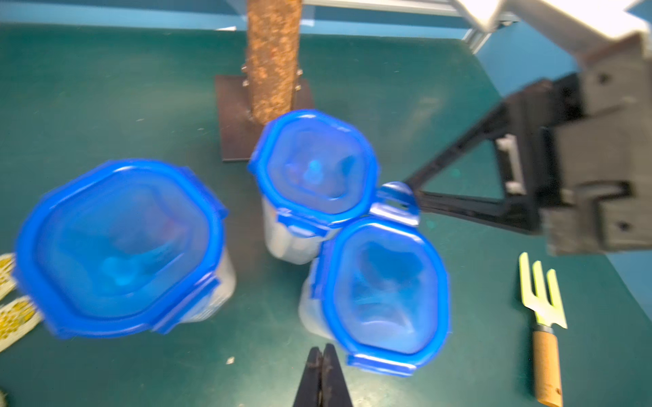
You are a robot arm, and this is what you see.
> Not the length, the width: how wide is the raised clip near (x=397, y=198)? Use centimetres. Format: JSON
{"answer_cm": 2.9}
